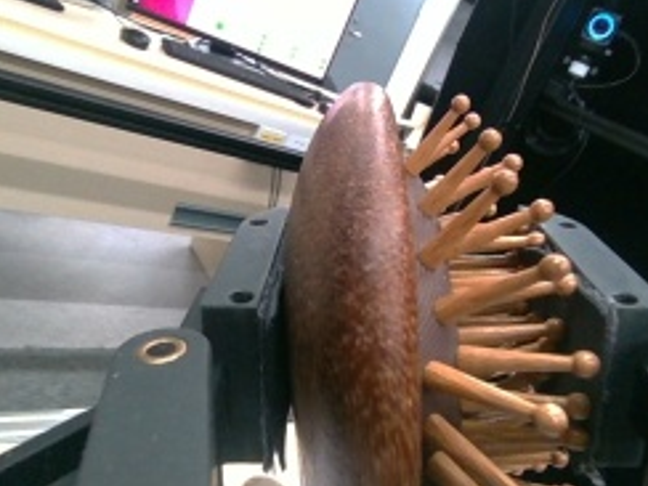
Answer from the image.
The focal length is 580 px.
proximity winner the spot at pixel (604, 27) vs the spot at pixel (181, 407):
spot at pixel (181, 407)
dist the hairbrush located at (370, 341) to the spot at pixel (484, 423) (m):
0.03
the spot at pixel (49, 370)/the spot at pixel (484, 423) closer to camera:
spot at pixel (484, 423)
the hairbrush located at (370, 341) depth estimate (m):
0.07
the spot at pixel (147, 221) vs the spot at pixel (112, 49) nearer:
spot at pixel (112, 49)
the spot at pixel (181, 407) distance from the spot at pixel (41, 134) (m):
1.36
the spot at pixel (41, 134) range from camera (m):
1.26
